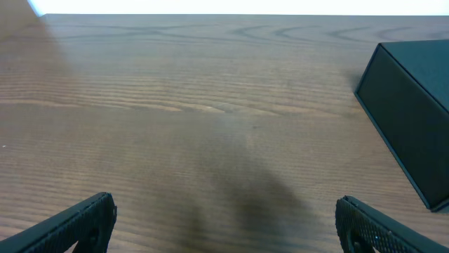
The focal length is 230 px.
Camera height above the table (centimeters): 22.1
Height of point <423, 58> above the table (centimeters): 8.2
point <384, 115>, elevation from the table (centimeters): 2.5
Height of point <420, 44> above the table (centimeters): 8.3
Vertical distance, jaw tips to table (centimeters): 12.9
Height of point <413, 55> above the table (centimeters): 8.2
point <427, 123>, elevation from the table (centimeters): 5.9
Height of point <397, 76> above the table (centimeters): 7.0
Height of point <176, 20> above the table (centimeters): 0.0
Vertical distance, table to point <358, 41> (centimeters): 0.0
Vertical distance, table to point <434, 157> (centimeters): 4.3
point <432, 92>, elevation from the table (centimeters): 8.2
